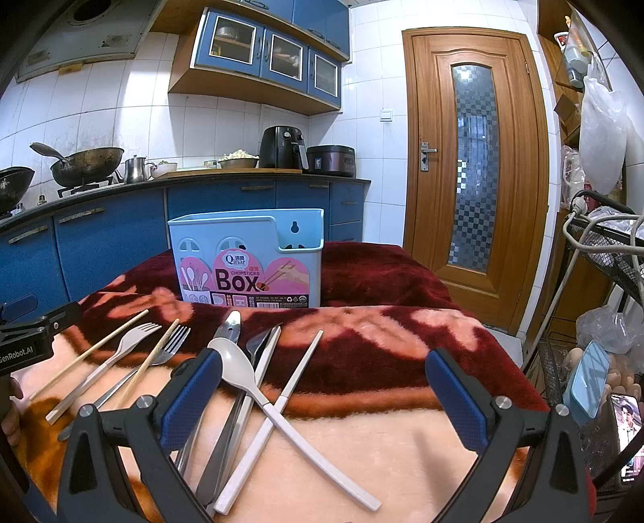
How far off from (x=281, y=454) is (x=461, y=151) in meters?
1.522

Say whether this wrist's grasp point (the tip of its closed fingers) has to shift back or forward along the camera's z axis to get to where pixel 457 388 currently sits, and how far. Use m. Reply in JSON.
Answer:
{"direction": "back", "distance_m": 0.054}

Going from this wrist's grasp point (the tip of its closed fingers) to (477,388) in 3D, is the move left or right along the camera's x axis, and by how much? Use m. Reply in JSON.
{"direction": "right", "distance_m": 0.055}

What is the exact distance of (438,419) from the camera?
12.8cm

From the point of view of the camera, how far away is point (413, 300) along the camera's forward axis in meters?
0.314

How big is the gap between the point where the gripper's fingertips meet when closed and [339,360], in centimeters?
7.0

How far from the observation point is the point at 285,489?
0.292ft

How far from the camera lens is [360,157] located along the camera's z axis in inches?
58.71

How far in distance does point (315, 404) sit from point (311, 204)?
1.113 meters

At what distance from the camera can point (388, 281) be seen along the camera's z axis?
34.8cm

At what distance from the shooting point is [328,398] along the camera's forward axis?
0.499ft

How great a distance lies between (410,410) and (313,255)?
0.594ft

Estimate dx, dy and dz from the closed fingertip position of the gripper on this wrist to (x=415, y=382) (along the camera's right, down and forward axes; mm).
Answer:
(68, 41, 34)

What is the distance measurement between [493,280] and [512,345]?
0.410m

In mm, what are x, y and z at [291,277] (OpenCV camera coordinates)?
(-35, -1, 270)

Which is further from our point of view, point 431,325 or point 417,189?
point 417,189

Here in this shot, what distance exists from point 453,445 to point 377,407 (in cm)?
5.8

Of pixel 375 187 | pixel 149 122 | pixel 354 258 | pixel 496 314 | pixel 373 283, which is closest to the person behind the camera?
pixel 373 283

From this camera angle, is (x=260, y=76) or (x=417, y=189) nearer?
(x=260, y=76)

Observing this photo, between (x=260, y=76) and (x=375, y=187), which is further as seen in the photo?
(x=375, y=187)

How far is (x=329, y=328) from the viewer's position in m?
0.237

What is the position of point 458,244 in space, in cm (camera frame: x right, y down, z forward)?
(80.1, -20.2, 129.2)

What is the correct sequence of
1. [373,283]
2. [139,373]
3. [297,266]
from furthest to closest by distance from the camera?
[373,283] → [297,266] → [139,373]

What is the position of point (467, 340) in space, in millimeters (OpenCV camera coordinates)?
(143, 61, 209)

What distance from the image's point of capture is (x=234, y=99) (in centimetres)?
111.0

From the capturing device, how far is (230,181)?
78.5 cm

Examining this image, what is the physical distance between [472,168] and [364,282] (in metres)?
1.253
